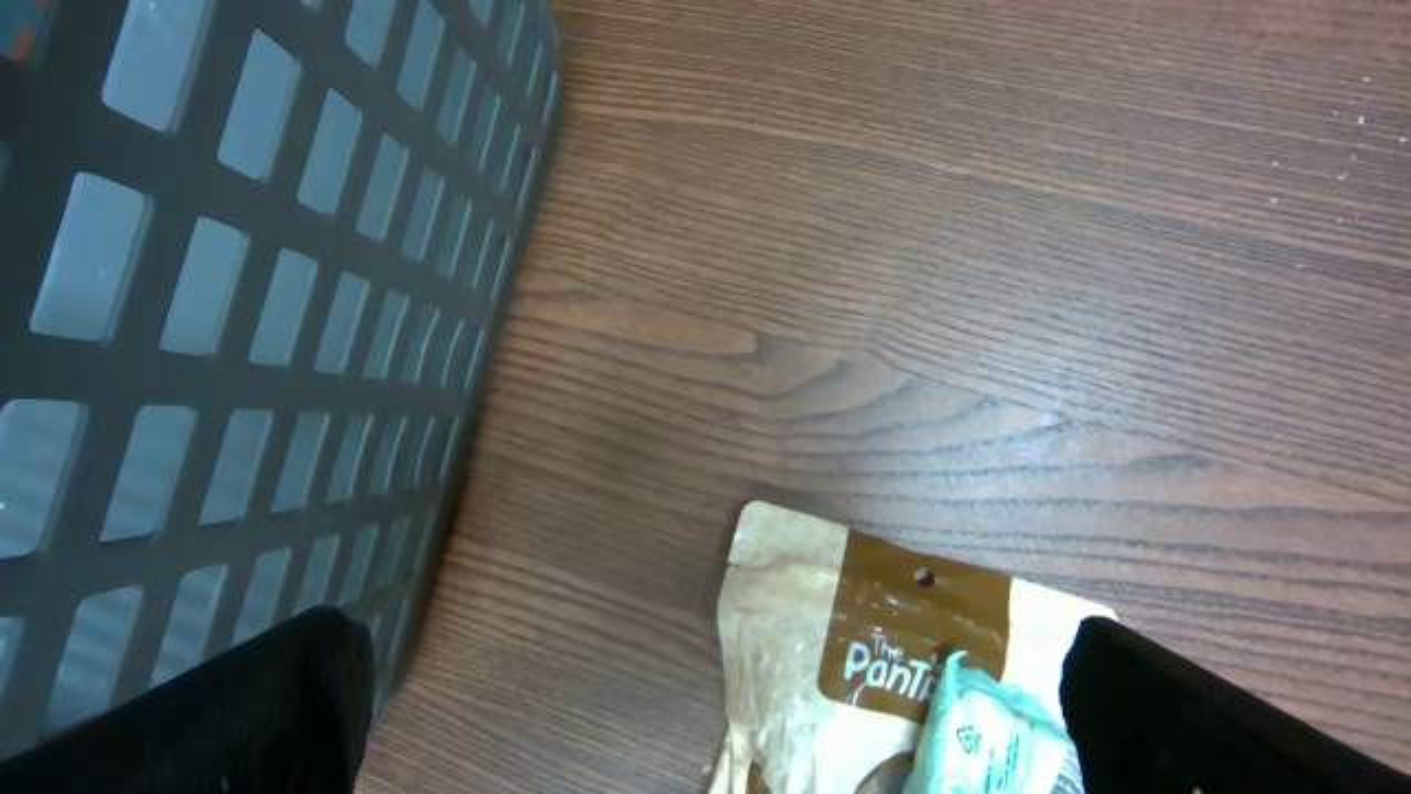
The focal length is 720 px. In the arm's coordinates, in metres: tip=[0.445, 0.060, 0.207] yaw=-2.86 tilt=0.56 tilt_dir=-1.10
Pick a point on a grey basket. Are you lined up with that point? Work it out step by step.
Grey basket: pixel (276, 155)
Where the gripper would land: (761, 526)
Offset right in the image ~ -0.090 m
Offset up in the image ~ 0.086 m
Image right, in the arm's axes = (cos(yaw), sin(yaw)) = (cos(-2.86), sin(-2.86)) = (-0.961, -0.278)
Image up, in the arm's axes = (-sin(yaw), cos(yaw)) = (0.278, -0.961)
Move = offset right * image right + offset up * image up = -0.090 * (-0.961, -0.278) + 0.086 * (0.278, -0.961) = (0.110, -0.058) m
New position = tip + move = (0.445, 0.060) + (0.110, -0.058) = (0.555, 0.002) m
Distance to move = sqrt(0.110**2 + (-0.058)**2) = 0.124 m
Lined up (within 0.02 m)? 0.124 >= 0.02, so no
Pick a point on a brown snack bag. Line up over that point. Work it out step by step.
Brown snack bag: pixel (849, 609)
Where the gripper would land: (761, 526)
Offset right in the image ~ 0.035 m
Offset up in the image ~ -0.030 m
Image right, in the arm's axes = (cos(yaw), sin(yaw)) = (cos(-2.86), sin(-2.86)) = (-0.961, -0.278)
Image up, in the arm's axes = (-sin(yaw), cos(yaw)) = (0.278, -0.961)
Move = offset right * image right + offset up * image up = 0.035 * (-0.961, -0.278) + (-0.030) * (0.278, -0.961) = (-0.042, 0.019) m
New position = tip + move = (0.445, 0.060) + (-0.042, 0.019) = (0.403, 0.079) m
Distance to move = sqrt((-0.042)**2 + 0.019**2) = 0.046 m
Lined up to begin with (within 0.02 m)? 0.046 >= 0.02, so no
